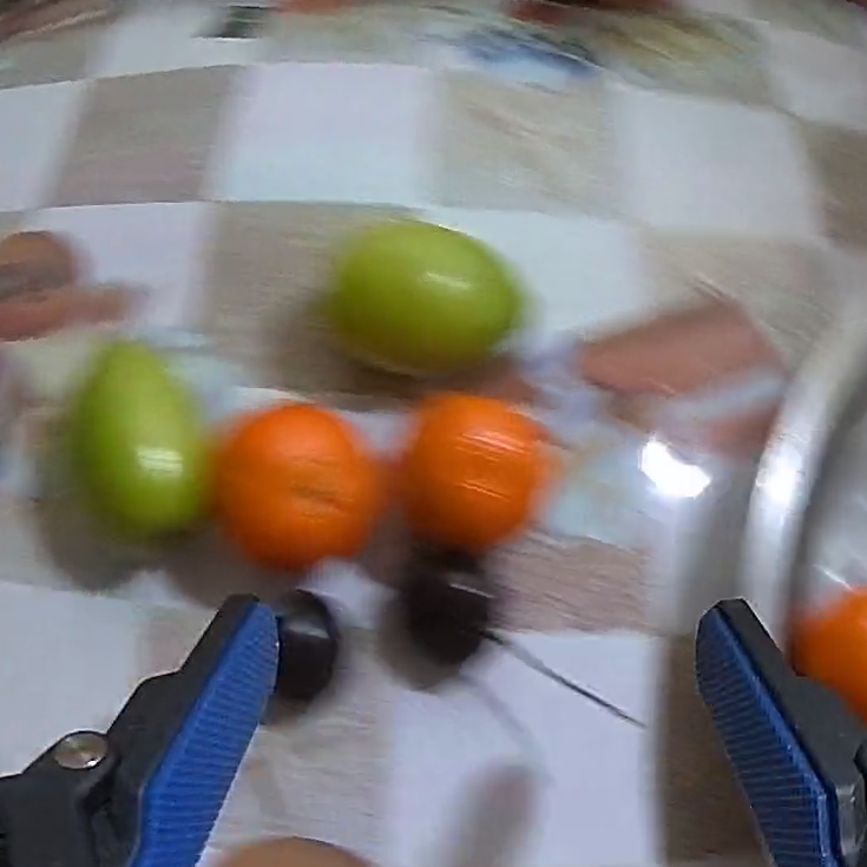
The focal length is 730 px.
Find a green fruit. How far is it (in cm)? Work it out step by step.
Position in the image: (424, 297)
Edge pixels: (334, 271), (511, 330)
Size in the image = √((511 - 334)² + (330 - 271)²) = 187 px
Actual size ≈ 4.6 cm
Depth = focal length · actual size / size in the image = 730 · 4.6 / 187 = 18.0 cm
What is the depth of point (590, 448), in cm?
19.2
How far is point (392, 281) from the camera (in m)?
0.17
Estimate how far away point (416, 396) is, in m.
0.19
